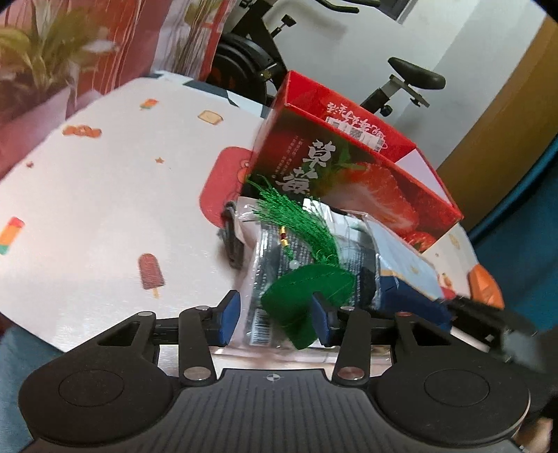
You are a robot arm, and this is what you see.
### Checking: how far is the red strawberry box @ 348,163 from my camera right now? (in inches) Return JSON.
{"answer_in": 10.9}

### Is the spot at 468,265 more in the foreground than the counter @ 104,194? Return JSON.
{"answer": false}

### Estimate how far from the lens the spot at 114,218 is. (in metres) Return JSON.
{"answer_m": 0.224}

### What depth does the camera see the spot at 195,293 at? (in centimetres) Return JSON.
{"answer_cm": 21.9}

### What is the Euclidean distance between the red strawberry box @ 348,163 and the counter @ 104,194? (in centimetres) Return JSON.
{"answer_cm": 27.0}

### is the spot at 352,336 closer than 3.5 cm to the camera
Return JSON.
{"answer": false}

